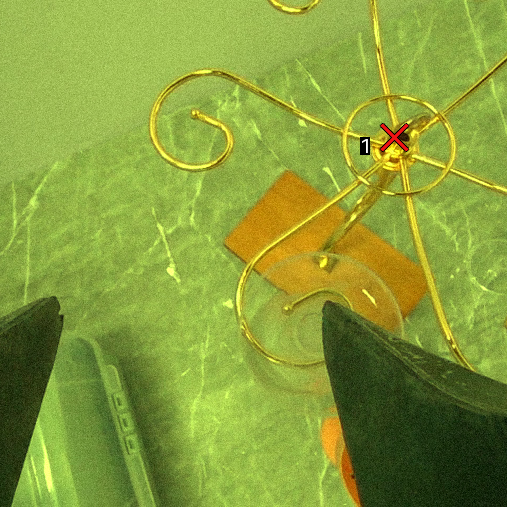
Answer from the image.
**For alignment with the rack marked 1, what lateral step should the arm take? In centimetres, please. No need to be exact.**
Right 10 cm

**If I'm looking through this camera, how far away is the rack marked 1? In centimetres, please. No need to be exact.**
23 cm

